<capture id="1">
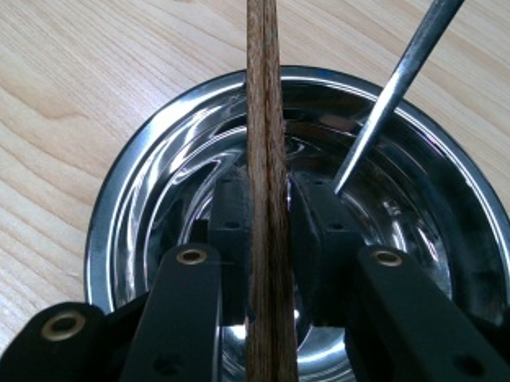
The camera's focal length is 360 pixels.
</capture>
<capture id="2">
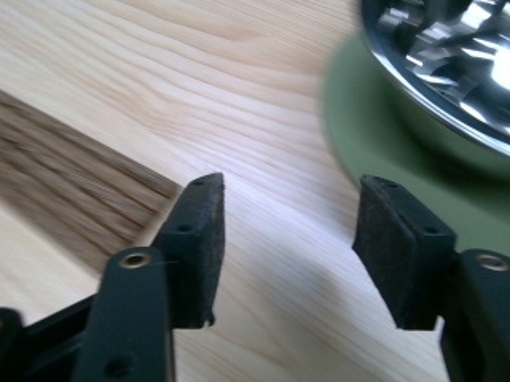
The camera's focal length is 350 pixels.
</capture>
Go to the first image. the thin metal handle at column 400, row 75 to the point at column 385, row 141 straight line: 2.5cm
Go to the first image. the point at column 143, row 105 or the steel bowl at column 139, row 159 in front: the steel bowl at column 139, row 159
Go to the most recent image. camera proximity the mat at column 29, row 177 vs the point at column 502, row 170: the point at column 502, row 170
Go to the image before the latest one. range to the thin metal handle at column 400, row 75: 13.2cm
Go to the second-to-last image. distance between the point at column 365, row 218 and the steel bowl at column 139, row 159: 9.6cm
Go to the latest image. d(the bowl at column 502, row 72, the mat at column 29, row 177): 21.1cm
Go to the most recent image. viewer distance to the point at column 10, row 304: 12.5cm
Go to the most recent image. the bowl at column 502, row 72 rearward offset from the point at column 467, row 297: 8.7cm
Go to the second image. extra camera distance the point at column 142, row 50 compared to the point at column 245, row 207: 5.0cm
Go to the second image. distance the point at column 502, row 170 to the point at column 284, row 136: 8.5cm
